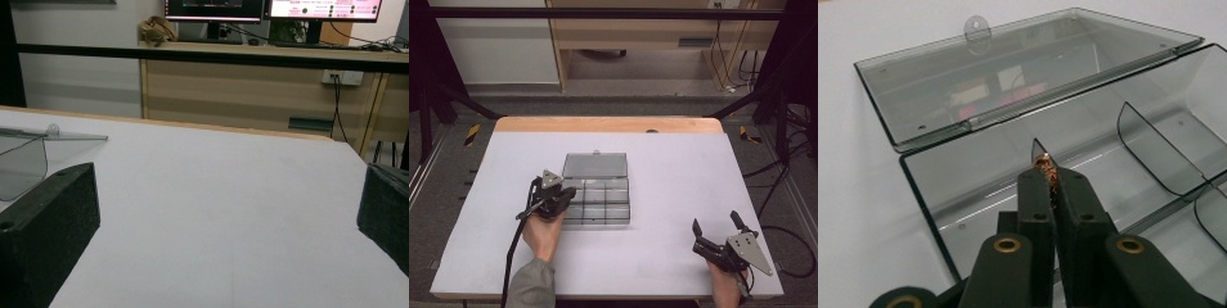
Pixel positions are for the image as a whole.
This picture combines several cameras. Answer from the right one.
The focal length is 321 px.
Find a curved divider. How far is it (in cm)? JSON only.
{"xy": [1154, 150], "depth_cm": 17.7}
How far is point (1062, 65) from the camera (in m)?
0.226
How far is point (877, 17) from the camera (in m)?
0.249
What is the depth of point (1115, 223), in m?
0.157
